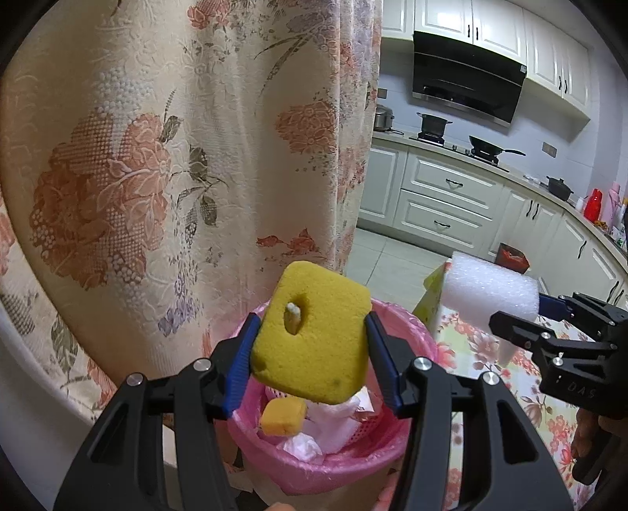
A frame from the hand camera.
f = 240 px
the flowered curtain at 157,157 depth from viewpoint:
0.109 meters.
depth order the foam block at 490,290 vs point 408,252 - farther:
Point 408,252.
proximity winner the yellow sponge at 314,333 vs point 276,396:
The yellow sponge at 314,333.
